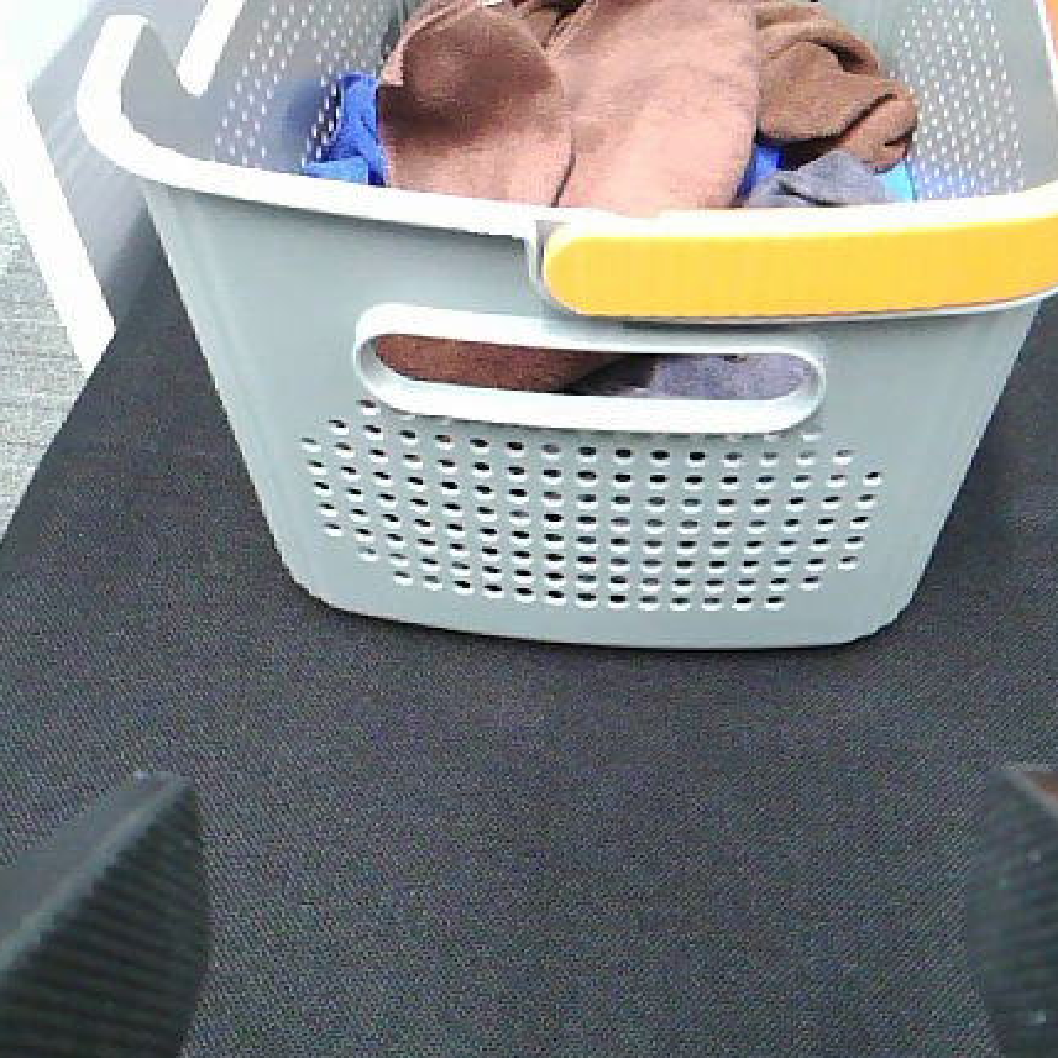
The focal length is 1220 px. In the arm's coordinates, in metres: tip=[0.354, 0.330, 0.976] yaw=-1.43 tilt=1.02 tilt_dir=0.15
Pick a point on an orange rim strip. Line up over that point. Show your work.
Orange rim strip: at (839, 248)
Where the gripper would land: below the picture
Gap right in the picture ≈ 0.056 m
Gap up in the picture ≈ 0.169 m
Picture right, in the arm's axes = (cos(yaw), sin(yaw)) = (cos(-1.43), sin(-1.43)) = (0.140, -0.990)
Picture up, in the arm's axes = (-sin(yaw), cos(yaw)) = (0.990, 0.140)
Move = gap right * picture right + gap up * picture up = 0.056 * (0.140, -0.990) + 0.169 * (0.990, 0.140) = (0.175, -0.032) m
Goal = tip + move = (0.354, 0.330) + (0.175, -0.032) = (0.529, 0.298) m
Distance to move = sqrt(0.175^2 + (-0.032)^2) = 0.178 m
Lined up before moving (within 0.02 m)? 0.178 >= 0.02, so no
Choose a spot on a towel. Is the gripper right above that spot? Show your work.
Towel: at (540, 102)
Where the gripper would land: below the picture
Gap right in the picture ≈ -0.016 m
Gap up in the picture ≈ 0.366 m
Picture right, in the arm's axes = (cos(yaw), sin(yaw)) = (cos(-1.43), sin(-1.43)) = (0.140, -0.990)
Picture up, in the arm's axes = (-sin(yaw), cos(yaw)) = (0.990, 0.140)
Move = gap right * picture right + gap up * picture up = -0.016 * (0.140, -0.990) + 0.366 * (0.990, 0.140) = (0.360, 0.067) m
Goal = tip + move = (0.354, 0.330) + (0.360, 0.067) = (0.714, 0.397) m
Distance to move = sqrt(0.360^2 + 0.067^2) = 0.366 m
Lined up (within 0.02 m)? 0.366 >= 0.02, so no
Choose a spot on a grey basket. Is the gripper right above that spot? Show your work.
Grey basket: at (594, 530)
Where the gripper would land: below the picture
Gap right in the picture ≈ 0.004 m
Gap up in the picture ≈ 0.179 m
Picture right, in the arm's axes = (cos(yaw), sin(yaw)) = (cos(-1.43), sin(-1.43)) = (0.140, -0.990)
Picture up, in the arm's axes = (-sin(yaw), cos(yaw)) = (0.990, 0.140)
Move = gap right * picture right + gap up * picture up = 0.004 * (0.140, -0.990) + 0.179 * (0.990, 0.140) = (0.178, 0.021) m
Goal = tip + move = (0.354, 0.330) + (0.178, 0.021) = (0.532, 0.351) m
Distance to move = sqrt(0.178^2 + 0.021^2) = 0.179 m
Lined up (within 0.02 m)? 0.179 >= 0.02, so no
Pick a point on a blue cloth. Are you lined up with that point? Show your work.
Blue cloth: at (347, 122)
Where the gripper would land: below the picture
Gap right in the picture ≈ -0.096 m
Gap up in the picture ≈ 0.390 m
Picture right, in the arm's axes = (cos(yaw), sin(yaw)) = (cos(-1.43), sin(-1.43)) = (0.140, -0.990)
Picture up, in the arm's axes = (-sin(yaw), cos(yaw)) = (0.990, 0.140)
Move = gap right * picture right + gap up * picture up = -0.096 * (0.140, -0.990) + 0.390 * (0.990, 0.140) = (0.373, 0.150) m
Goal = tip + move = (0.354, 0.330) + (0.373, 0.150) = (0.727, 0.480) m
Distance to move = sqrt(0.373^2 + 0.150^2) = 0.402 m
Lined up (within 0.02 m)? 0.402 >= 0.02, so no
